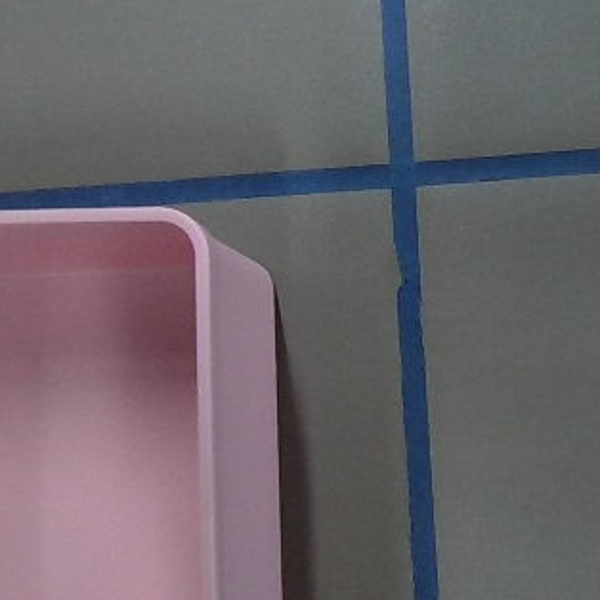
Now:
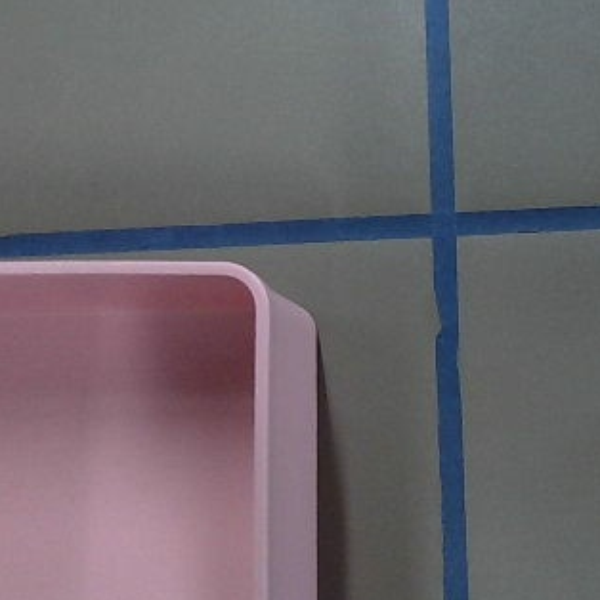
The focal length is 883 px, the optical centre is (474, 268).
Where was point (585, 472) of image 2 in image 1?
[554, 425]
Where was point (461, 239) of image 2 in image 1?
[421, 190]
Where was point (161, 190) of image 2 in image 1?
[109, 146]
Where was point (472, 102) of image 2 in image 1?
[430, 47]
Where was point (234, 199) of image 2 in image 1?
[185, 154]
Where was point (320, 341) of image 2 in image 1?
[277, 297]
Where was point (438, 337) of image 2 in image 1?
[400, 291]
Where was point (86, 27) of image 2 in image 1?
out of view
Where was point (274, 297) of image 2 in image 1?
[217, 245]
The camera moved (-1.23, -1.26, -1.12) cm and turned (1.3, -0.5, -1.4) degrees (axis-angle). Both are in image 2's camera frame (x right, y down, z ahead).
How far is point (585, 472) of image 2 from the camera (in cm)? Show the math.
Same point in image 1: (554, 425)
Lens distortion: small
Without the rotation = (554, 425) rotated by (-1.3, 0.5, 1.4) degrees = (558, 448)
Parallax in x = 558 − 585 = -27 px
Pixels from centre = 558 − 474 = 84 px
Depth = (focal length × move right − pixels from centre × move ahead) / parallax = (883 × (-1.23) − 84 × (-1.12)) / (-27) = (-1086.09 − (-94.08)) / (-27) = -992.01 / (-27) = 36.7 cm
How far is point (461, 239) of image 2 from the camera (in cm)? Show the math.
Same point in image 1: (421, 190)
Lens distortion: small
Without the rotation = (421, 190) rotated by (-1.3, 0.5, 1.4) degrees = (430, 209)
Parallax in x = 430 − 461 = -31 px
Pixels from centre = 430 − 474 = -44 px
Depth = (focal length × move right − pixels from centre × move ahead) / parallax = (883 × (-1.23) − (-44) × (-1.12)) / (-31) = (-1086.09 − 49.28) / (-31) = -1135.37 / (-31) = 36.6 cm
